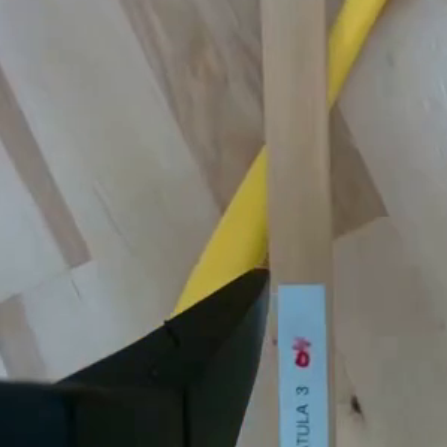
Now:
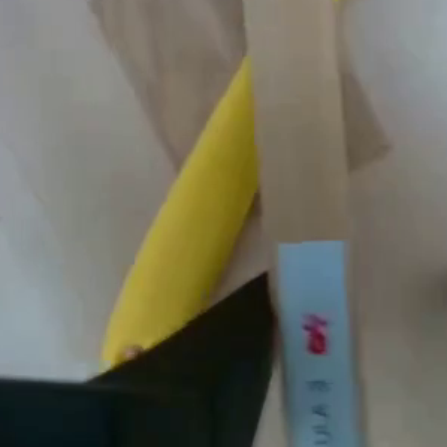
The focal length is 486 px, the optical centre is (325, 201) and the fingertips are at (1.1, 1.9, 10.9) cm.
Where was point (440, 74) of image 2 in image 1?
[425, 158]
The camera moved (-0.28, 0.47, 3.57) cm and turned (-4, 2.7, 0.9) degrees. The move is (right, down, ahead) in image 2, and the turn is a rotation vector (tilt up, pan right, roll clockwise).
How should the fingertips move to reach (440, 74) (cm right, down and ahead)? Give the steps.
Same point in image 1: (425, 158)
Lens distortion: small
Corrected for the turn = (425, 158) rotated by (4, -2.7, -0.9) degrees = (401, 123)
Parallax in y = 123 − 74 = 49 px
Pixels from centre = 123 − 201 = -78 px
Depth = (focal length × move down − pixels from centre × move ahead) / parallax = (486 × 0.47 − (-78) × 3.57) / 49 = (228.42 − (-278.46)) / 49 = 506.88 / 49 = 10.3 cm
Right of the camera = (x − centre x) × depth / focal length = (440 − 325) × 10.3 / 486 = 2.4 cm
Down from the camera = (y − centre y) × depth / focal length = (74 − 201) × 10.3 / 486 = -2.7 cm
Offset = (right, down, depth) − fingertips = (2.4, -2.7, 10.3) − (1.1, 1.9, 10.9) = (1.3, -4.6, -0.6) cm
Between the fingers? no
